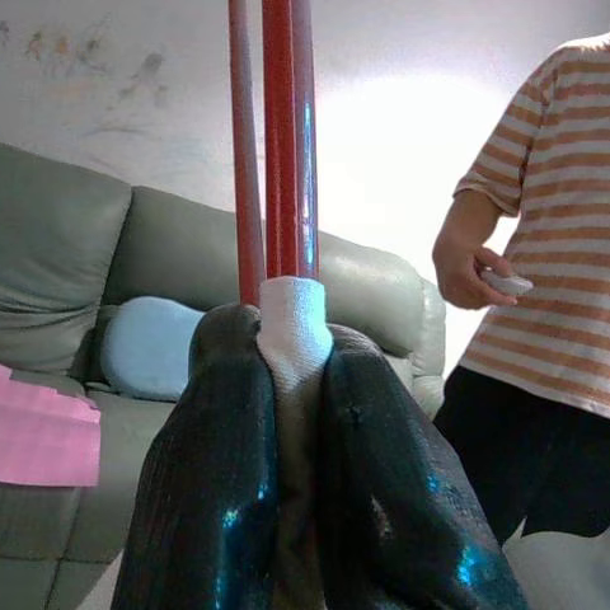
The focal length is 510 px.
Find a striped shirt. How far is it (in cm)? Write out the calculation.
Location: (563, 164)
Edge pixels: (552, 54), (552, 399)
Apparent size = 399 - 54 = 345 px
Real size ≈ 59.7 cm
Distance = focal length * real size / apparent size = 510 * 59.7 / 345 = 88.3 cm
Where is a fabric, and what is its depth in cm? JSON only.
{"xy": [295, 339], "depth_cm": 7.6}
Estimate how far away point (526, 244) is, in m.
0.885
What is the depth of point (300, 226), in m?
0.084
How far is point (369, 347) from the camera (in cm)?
8.0
